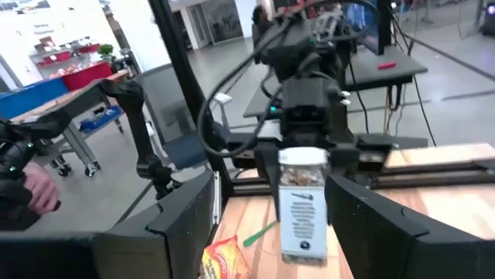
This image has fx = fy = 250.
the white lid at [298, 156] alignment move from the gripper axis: 1.4 inches right, then 1.5 inches down.
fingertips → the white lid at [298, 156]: 4.9 inches.
